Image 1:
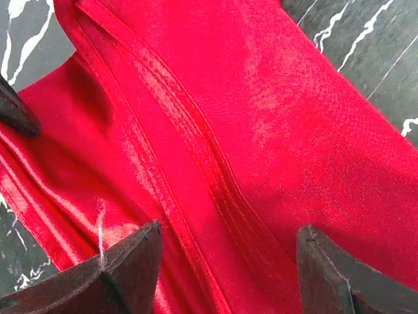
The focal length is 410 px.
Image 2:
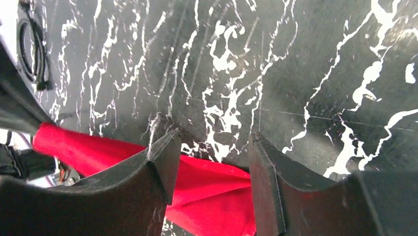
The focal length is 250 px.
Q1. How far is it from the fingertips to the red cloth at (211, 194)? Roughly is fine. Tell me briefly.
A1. Close to 10 centimetres.

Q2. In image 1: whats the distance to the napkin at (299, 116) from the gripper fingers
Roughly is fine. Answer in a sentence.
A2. That's about 5 centimetres.

